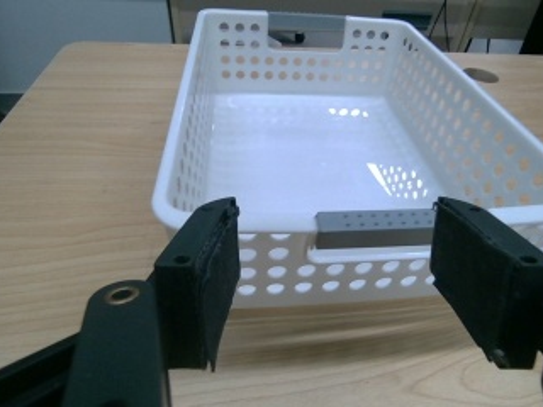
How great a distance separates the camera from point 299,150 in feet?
1.082

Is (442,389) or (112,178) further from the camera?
(112,178)

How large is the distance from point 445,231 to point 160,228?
0.203 m

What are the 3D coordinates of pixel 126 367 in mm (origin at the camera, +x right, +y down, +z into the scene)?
(-20, 22, 51)

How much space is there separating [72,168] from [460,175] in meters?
0.302

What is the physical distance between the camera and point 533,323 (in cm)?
6.8

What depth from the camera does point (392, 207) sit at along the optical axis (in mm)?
278

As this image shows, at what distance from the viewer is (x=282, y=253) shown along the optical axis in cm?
16.5

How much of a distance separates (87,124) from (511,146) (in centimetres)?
34.5

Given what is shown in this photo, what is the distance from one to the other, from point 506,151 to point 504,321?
19.7 centimetres

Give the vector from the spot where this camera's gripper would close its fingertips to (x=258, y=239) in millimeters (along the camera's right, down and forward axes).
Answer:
(-23, 8, 44)

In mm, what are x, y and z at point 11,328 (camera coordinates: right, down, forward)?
(-134, 65, 199)

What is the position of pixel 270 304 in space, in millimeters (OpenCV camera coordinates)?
(0, 53, 195)

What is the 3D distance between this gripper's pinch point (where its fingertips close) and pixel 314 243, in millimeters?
43

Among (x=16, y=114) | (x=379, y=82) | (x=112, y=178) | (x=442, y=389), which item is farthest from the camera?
(x=379, y=82)

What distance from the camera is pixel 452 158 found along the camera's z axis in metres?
0.283

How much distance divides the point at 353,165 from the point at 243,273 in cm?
17.7

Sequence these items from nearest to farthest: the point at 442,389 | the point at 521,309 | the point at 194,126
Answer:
the point at 521,309, the point at 442,389, the point at 194,126

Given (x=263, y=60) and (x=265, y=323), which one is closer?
(x=265, y=323)

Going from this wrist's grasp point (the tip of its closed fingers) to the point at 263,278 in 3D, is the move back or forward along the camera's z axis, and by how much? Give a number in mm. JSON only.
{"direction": "forward", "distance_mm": 66}

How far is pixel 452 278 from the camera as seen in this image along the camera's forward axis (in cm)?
8.8

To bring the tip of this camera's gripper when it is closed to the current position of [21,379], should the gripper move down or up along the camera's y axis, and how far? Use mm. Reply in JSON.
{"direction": "down", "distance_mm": 20}

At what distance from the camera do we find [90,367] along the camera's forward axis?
2.05 inches

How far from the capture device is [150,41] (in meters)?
1.332

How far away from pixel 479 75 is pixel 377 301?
42.7cm

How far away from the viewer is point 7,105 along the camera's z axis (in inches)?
52.81

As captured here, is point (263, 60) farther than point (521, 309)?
Yes
